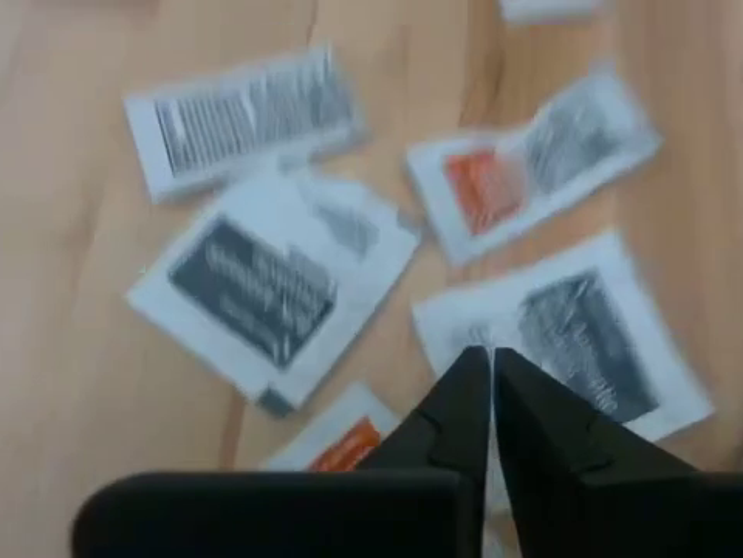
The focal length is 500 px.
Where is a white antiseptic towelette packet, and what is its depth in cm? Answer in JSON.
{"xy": [265, 287], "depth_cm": 12.1}
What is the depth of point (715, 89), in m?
0.15
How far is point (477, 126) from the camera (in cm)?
13.7
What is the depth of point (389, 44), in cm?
14.2
